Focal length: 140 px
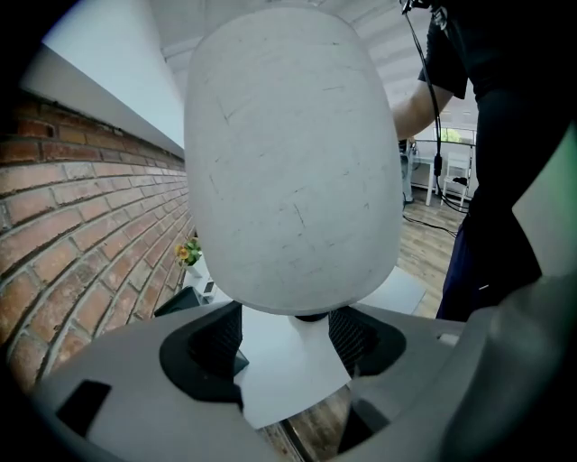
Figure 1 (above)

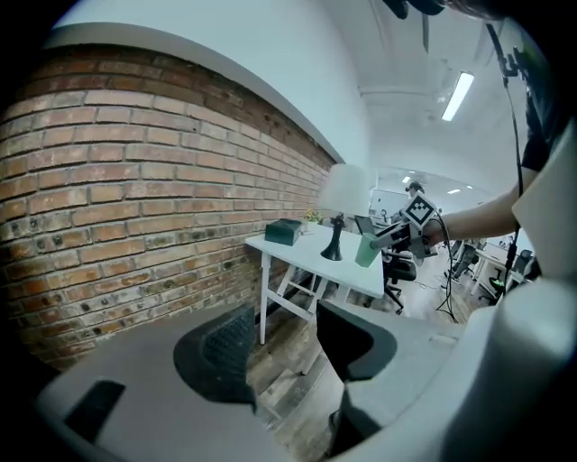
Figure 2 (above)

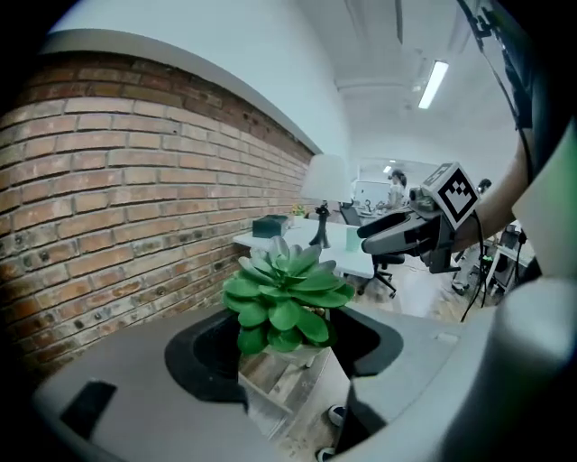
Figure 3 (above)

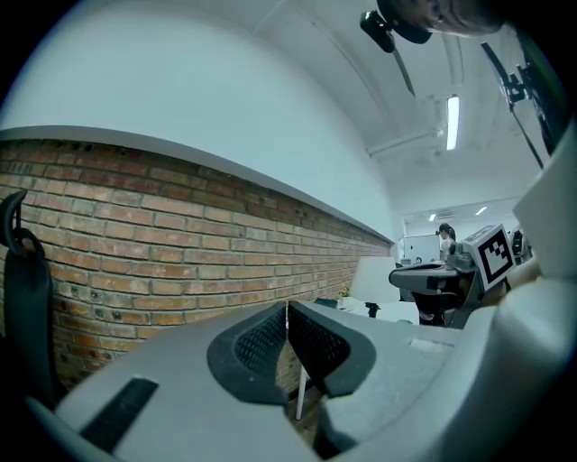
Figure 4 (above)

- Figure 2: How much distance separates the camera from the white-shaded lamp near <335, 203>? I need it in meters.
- 0.441 meters
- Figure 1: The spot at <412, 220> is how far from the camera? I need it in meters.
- 1.561 meters
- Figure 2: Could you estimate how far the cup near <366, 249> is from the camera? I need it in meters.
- 0.363 meters
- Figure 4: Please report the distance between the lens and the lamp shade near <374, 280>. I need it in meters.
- 0.446 meters
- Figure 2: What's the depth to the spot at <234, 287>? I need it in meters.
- 0.720 meters
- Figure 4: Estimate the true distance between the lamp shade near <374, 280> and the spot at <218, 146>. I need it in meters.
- 0.751 meters
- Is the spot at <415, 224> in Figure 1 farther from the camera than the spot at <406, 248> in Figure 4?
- No
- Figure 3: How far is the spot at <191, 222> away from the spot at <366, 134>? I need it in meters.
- 3.872 meters
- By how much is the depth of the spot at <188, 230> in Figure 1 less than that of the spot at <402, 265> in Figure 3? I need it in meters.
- 1.289 meters
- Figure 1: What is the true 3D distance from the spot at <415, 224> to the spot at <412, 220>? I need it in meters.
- 0.127 meters
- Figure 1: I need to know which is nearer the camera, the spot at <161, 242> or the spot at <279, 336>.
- The spot at <279, 336>
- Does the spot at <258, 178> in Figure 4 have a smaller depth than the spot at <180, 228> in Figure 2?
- No
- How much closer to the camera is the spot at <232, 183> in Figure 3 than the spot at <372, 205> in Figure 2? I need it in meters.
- 3.173 meters
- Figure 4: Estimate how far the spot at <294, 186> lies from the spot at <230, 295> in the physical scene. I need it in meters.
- 0.571 meters
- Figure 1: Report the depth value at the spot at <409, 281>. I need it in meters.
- 0.243 meters
